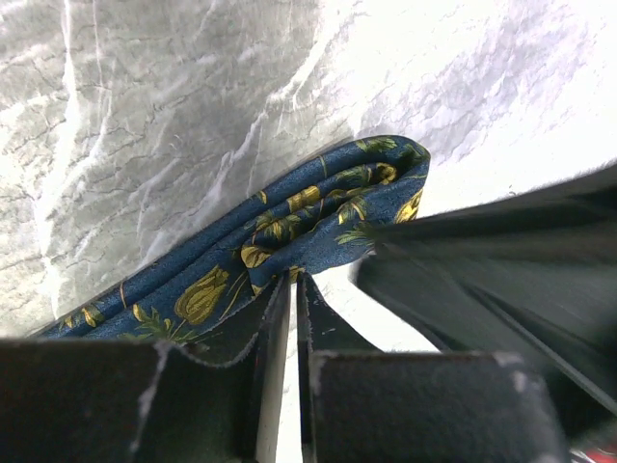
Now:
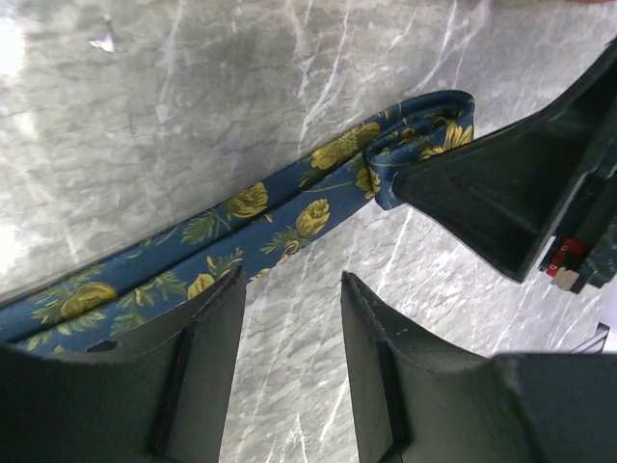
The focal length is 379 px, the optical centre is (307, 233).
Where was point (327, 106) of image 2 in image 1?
[85, 170]
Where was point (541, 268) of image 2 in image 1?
moved
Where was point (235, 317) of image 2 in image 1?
on the gripper
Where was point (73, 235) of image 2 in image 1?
out of view
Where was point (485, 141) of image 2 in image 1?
moved
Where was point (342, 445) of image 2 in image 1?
out of view
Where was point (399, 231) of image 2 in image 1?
hidden
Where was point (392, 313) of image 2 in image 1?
on the gripper
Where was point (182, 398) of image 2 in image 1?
on the gripper
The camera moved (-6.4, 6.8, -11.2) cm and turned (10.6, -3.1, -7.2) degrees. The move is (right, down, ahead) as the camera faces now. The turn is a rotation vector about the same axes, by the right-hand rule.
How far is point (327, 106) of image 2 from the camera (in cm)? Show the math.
Match in image 1: (85, 170)
Lens distortion: small
Without the rotation = (85, 170) rotated by (-10.6, 3.1, 7.2) degrees = (120, 217)
Parallax in x = 120 − 327 = -207 px
Pixels from centre = 120 − 307 = -187 px
Depth = (focal length × move right − pixels from centre × move ahead) ÷ parallax = (379 × (-6.4) − (-187) × (-11.2)) ÷ (-207) = (-2425.6 − 2094.4) ÷ (-207) = -4520 ÷ (-207) = 21.8 cm
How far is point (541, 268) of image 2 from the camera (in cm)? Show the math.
Match in image 1: it moved, so can't triangulate
Depth by eye ≈ 16.5 cm
